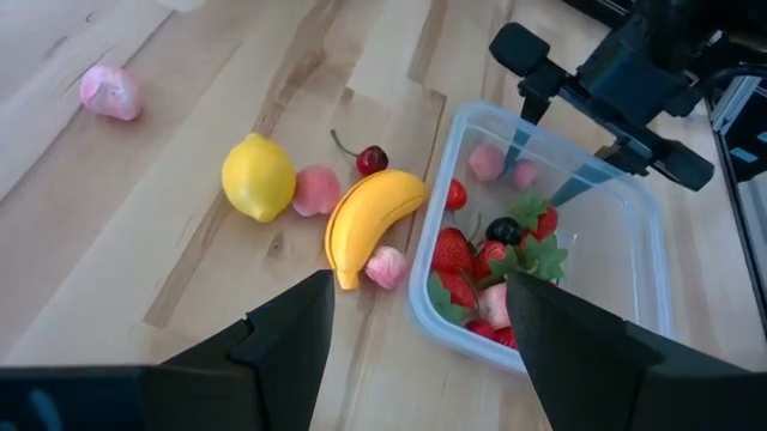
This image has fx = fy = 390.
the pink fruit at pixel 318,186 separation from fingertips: 15.5 cm
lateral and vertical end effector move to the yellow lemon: 8.6 cm to the left / 0.5 cm up
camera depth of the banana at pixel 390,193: 26.0 cm
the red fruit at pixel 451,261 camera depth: 25.7 cm
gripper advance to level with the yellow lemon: 12.5 cm
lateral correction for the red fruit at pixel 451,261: right
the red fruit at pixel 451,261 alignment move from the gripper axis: 3.2 cm to the right / 5.8 cm down
